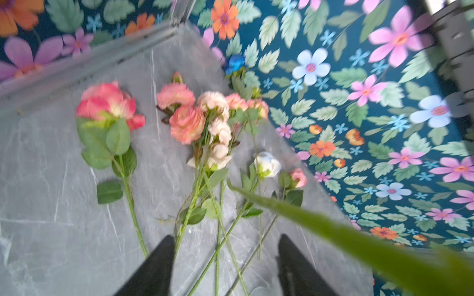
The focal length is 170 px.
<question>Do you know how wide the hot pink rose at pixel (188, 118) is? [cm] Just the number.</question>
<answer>6.4</answer>
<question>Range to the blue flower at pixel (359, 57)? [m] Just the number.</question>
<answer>0.380</answer>
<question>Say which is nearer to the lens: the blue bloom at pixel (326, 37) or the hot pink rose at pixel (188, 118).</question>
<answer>hot pink rose</answer>
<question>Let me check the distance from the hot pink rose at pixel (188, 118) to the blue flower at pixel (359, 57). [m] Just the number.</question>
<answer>0.411</answer>
